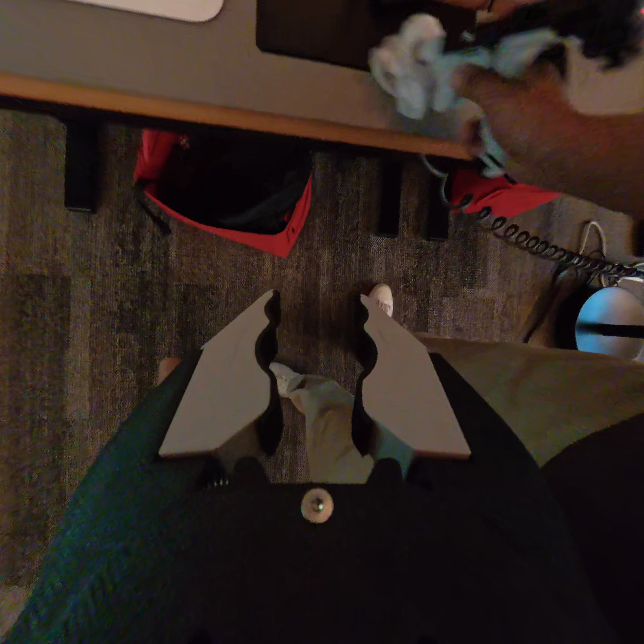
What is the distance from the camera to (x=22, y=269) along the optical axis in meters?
0.866

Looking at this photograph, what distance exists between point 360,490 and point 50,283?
4.024 ft

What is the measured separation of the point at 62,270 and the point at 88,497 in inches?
46.20

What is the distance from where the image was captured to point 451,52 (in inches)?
9.98

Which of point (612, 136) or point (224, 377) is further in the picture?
point (612, 136)

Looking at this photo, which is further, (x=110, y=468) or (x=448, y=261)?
(x=448, y=261)

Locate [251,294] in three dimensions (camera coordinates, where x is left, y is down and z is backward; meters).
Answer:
(0.257, -0.099, -0.987)

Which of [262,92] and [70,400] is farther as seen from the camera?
[70,400]

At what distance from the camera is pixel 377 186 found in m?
1.054

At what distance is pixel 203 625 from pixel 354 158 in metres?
1.212

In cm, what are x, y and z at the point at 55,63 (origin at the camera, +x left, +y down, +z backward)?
(26.0, -25.2, -26.4)

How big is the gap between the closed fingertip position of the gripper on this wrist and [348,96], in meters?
0.293

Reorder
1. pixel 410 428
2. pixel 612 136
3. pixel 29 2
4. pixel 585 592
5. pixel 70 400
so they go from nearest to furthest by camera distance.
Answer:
pixel 585 592 < pixel 410 428 < pixel 612 136 < pixel 29 2 < pixel 70 400

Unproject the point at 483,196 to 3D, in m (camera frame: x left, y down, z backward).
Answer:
(-0.549, -0.428, -0.920)

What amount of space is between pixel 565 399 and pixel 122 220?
3.902ft

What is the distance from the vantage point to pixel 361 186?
104.4 centimetres

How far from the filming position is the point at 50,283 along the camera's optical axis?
880 millimetres

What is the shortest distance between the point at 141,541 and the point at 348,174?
1165 millimetres

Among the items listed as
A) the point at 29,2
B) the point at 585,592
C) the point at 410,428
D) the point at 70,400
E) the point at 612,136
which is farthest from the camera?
the point at 70,400

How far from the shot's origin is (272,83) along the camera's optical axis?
0.976 ft

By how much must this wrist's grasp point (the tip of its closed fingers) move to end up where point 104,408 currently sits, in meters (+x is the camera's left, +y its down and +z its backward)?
(0.736, 0.307, -0.763)

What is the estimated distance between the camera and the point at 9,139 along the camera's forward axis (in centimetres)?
85.2

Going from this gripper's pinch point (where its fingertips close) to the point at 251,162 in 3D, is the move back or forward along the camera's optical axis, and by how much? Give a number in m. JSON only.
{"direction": "forward", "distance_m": 0.512}

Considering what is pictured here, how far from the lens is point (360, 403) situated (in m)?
0.073

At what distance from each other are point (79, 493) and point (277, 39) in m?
0.421

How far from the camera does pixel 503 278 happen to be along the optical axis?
3.776 ft

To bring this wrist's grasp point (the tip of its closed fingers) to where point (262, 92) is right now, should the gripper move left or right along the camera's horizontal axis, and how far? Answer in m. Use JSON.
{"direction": "left", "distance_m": 0.066}
